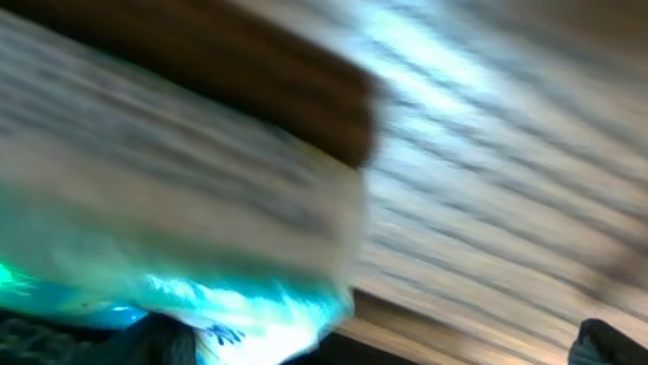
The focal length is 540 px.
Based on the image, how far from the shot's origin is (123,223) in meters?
0.074

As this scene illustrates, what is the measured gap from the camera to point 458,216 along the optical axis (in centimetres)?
8.8

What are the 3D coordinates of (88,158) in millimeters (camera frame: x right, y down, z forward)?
(-30, -3, 72)

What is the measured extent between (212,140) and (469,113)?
35 millimetres

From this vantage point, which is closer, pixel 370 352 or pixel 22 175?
pixel 22 175

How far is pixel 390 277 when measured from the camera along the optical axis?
10.6cm

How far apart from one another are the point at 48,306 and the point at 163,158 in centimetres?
2.9

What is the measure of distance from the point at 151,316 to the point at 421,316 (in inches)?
2.17

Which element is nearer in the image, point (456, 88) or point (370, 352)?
point (456, 88)

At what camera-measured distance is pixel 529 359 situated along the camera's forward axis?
0.119 m

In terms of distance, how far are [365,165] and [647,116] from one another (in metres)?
0.040

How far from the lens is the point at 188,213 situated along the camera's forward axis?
0.075 metres

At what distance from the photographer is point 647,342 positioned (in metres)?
0.103

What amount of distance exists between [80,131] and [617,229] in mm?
80

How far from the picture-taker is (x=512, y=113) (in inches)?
2.75

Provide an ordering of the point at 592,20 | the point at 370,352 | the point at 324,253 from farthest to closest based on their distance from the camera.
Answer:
the point at 370,352 > the point at 324,253 > the point at 592,20

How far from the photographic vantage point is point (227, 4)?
0.223 feet

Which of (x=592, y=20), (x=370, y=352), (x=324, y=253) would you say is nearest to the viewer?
(x=592, y=20)

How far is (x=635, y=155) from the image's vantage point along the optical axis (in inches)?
2.75

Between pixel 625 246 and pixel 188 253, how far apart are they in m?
0.068

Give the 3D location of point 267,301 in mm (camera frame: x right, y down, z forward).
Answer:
(-8, 17, 80)

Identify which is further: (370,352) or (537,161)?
(370,352)

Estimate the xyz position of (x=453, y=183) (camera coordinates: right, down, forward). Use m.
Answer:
(0.020, 0.000, 0.083)
